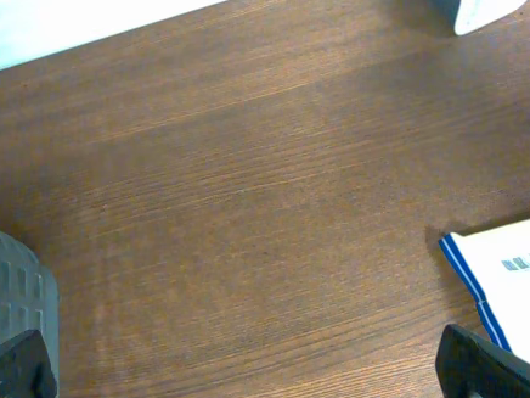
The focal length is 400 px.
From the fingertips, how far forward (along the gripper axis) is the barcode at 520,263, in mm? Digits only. 201
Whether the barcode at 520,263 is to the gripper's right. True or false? true
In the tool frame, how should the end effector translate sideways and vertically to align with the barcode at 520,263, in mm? 228 right, 109 down
